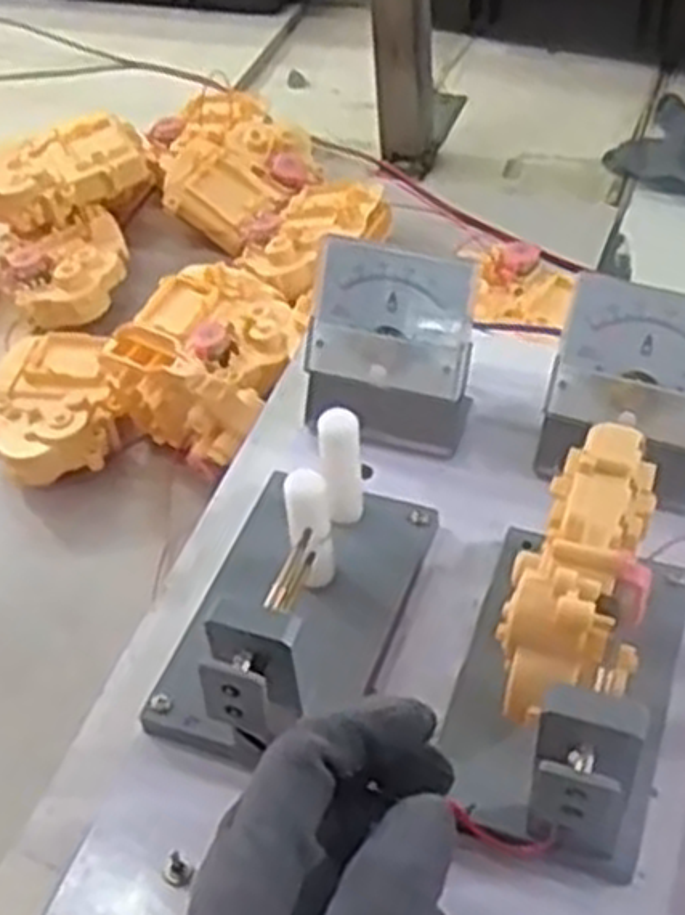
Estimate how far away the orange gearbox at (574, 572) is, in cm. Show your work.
Edge pixels: (587, 434), (539, 707)
Actual size ~ 8.4 cm
Apparent size = sqrt((587 - 539)**2 + (707 - 434)**2) = 277 px
Focal length ~ 1170 px
Depth = focal length * actual size / apparent size = 1170 * 8.4 / 277 = 35.5 cm
